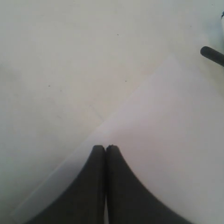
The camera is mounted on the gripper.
Left or right: where is the paper at (178, 140) relative to the jaws?
[A] right
[B] left
Answer: A
How far forward along the tool axis does the paper at (178, 140) sit relative to the gripper's fingertips?
[A] 2.6 centimetres
[B] 4.2 centimetres
Answer: B
